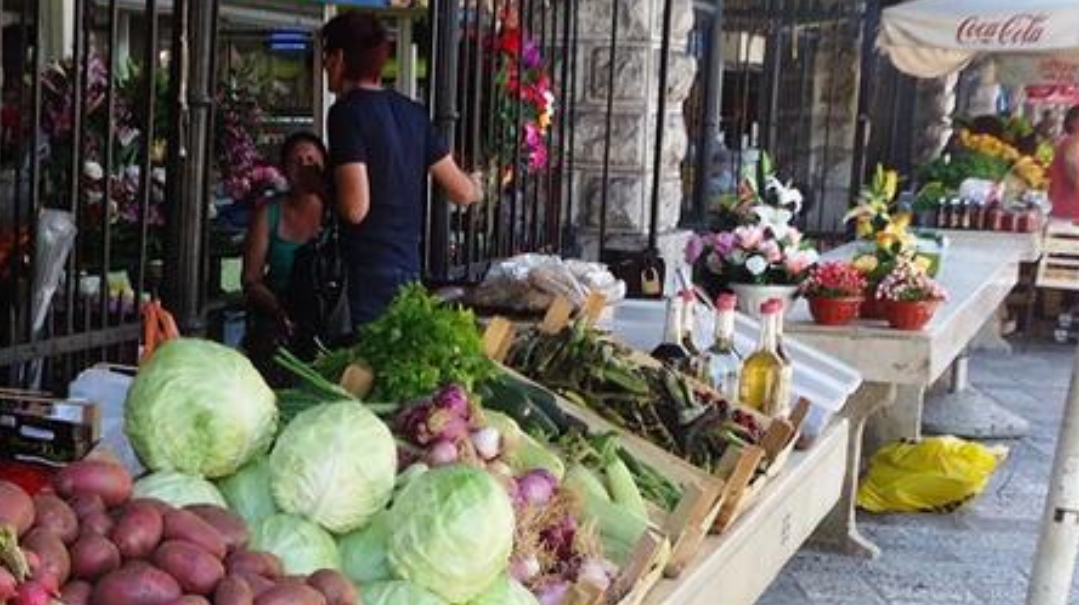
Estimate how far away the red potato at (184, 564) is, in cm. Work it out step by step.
Opposite edges: (158, 544), (218, 584)
Actual size ≈ 11.4 cm
Size in the image = √((218 − 158)² + (584 − 544)²) = 72 px
Focal length ≈ 1650 px
Distance = focal length × actual size / size in the image = 1650 × 11.4 / 72 = 261.2 cm
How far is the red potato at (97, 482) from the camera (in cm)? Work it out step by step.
Opposite edges: (52, 481), (133, 486)
Actual size ≈ 13.7 cm
Size in the image = √((133 − 52)² + (486 − 481)²) = 81 px
Distance = focal length × actual size / size in the image = 1650 × 13.7 / 81 = 279.1 cm
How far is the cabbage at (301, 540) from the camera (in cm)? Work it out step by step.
Opposite edges: (263, 518), (338, 570)
Actual size ≈ 16.7 cm
Size in the image = √((338 − 263)² + (570 − 518)²) = 91 px
Distance = focal length × actual size / size in the image = 1650 × 16.7 / 91 = 302.8 cm
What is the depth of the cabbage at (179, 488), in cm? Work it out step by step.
Opposite edges: (134, 484), (222, 497)
Actual size ≈ 16.4 cm
Size in the image = √((222 − 134)² + (497 − 484)²) = 89 px
Distance = focal length × actual size / size in the image = 1650 × 16.4 / 89 = 304.0 cm
